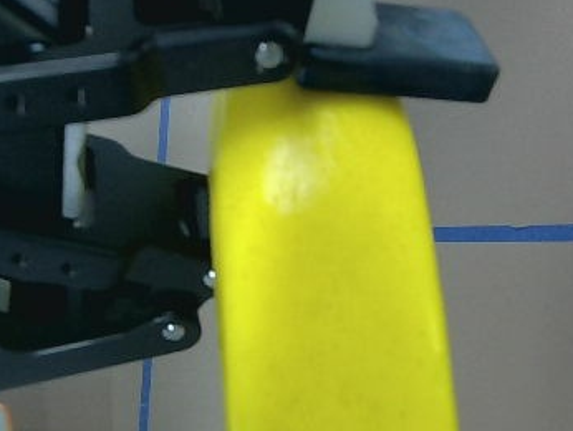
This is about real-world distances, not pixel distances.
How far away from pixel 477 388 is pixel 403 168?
14.45 inches

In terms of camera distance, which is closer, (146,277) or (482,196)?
(146,277)

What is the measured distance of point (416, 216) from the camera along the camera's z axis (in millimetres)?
130

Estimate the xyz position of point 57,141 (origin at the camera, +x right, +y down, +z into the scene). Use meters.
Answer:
(-0.042, -0.013, 0.138)

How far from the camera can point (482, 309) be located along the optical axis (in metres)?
0.47

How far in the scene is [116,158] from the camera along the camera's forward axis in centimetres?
17.5

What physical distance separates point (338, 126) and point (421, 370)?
1.71 inches

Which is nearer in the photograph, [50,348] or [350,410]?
[350,410]

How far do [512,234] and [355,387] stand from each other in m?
0.37

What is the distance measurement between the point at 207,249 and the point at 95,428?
0.53 metres

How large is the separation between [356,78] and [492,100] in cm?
37.4

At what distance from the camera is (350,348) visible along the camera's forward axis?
121mm

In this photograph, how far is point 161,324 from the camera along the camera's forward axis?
0.549ft

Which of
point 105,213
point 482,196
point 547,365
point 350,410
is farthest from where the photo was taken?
point 482,196

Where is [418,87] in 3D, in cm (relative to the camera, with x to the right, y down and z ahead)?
(2.4, -2.3, 13.9)

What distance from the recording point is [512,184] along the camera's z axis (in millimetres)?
473

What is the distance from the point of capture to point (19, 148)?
0.451 feet

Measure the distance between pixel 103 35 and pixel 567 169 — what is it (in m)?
0.38

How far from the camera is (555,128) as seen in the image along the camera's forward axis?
0.46 meters

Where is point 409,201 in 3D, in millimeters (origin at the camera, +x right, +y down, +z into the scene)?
(21, -2, 130)

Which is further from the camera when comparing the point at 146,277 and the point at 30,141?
the point at 146,277

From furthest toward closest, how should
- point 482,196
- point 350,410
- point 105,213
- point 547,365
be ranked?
1. point 482,196
2. point 547,365
3. point 105,213
4. point 350,410

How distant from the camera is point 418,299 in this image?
123 millimetres
